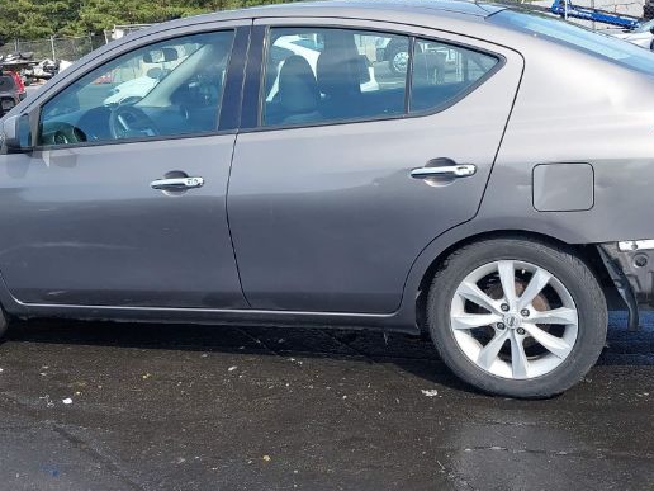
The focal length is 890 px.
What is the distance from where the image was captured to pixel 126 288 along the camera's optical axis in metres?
4.42

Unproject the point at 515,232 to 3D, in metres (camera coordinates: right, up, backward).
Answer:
(0.81, 0.06, -3.85)

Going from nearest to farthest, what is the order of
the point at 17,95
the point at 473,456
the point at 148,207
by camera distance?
the point at 473,456 → the point at 148,207 → the point at 17,95

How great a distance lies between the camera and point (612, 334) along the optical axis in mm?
4806

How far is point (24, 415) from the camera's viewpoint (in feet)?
13.7

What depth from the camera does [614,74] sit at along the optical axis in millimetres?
3765

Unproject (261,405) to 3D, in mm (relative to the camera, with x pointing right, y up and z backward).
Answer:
(-303, -737, -4173)

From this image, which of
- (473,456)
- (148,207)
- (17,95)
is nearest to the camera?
(473,456)

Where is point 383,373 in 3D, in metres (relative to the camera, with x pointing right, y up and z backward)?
(0.28, -0.63, -4.45)

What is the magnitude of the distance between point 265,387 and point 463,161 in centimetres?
148

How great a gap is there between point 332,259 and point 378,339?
99cm

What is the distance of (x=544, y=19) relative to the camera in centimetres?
446

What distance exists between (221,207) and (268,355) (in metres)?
1.02

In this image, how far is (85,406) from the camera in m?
4.26

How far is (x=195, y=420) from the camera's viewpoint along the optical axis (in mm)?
4052

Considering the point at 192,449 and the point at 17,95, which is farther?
the point at 17,95

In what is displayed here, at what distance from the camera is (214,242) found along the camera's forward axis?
4.18 metres

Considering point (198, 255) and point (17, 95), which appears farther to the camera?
point (17, 95)

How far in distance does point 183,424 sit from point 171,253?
0.81 m

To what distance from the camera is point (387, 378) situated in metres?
4.38

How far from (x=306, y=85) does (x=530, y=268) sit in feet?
4.29

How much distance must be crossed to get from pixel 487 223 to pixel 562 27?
3.98 feet

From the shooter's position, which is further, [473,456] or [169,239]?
[169,239]
